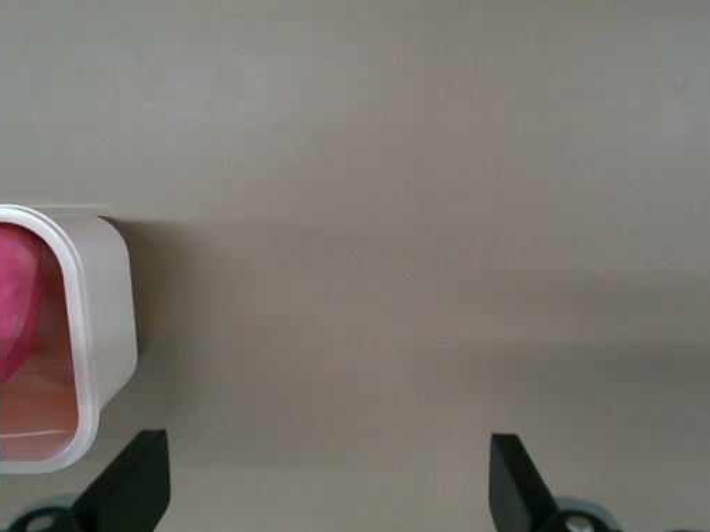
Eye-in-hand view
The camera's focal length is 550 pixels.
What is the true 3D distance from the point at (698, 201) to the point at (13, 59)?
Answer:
0.710m.
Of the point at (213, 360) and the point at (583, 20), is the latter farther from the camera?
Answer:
No.
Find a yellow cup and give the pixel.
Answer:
I can't spot any yellow cup.
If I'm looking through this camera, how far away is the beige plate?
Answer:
I can't see the beige plate here.
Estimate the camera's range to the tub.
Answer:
0.492m.
